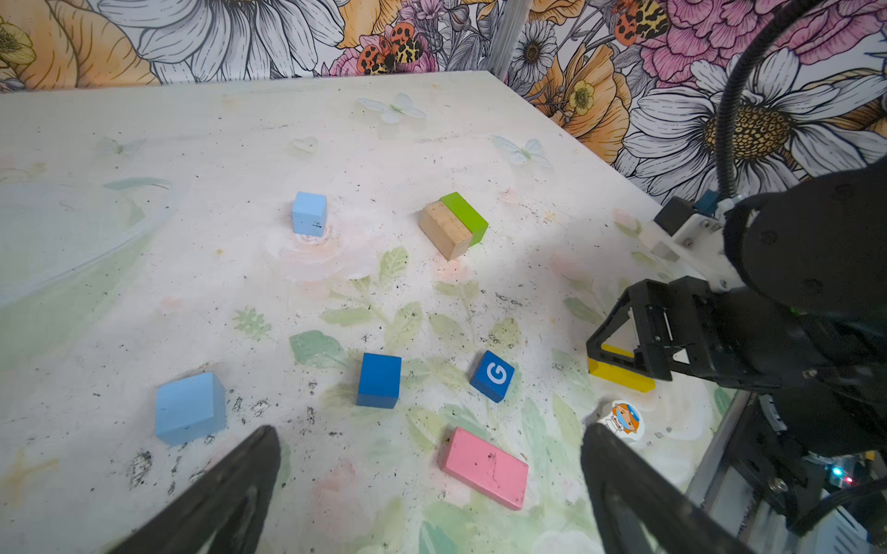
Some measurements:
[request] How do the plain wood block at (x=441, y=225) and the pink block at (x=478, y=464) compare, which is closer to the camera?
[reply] The pink block.
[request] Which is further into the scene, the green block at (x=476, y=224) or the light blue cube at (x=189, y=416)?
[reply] The green block.
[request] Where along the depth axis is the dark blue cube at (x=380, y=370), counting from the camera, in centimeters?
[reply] 23.8 cm.
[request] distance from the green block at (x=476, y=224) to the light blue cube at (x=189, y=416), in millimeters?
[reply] 296 mm.
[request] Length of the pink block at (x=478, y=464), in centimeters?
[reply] 6.2 cm.
